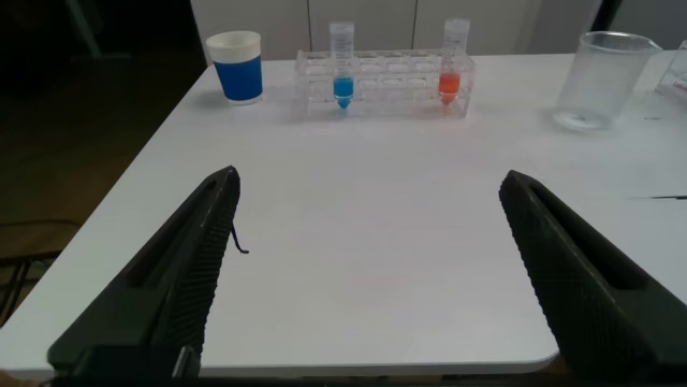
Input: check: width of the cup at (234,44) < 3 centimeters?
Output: no
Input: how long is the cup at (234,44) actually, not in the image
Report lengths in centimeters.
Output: ~10.7 centimeters
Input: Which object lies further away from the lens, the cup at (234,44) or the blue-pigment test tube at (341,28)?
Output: the cup
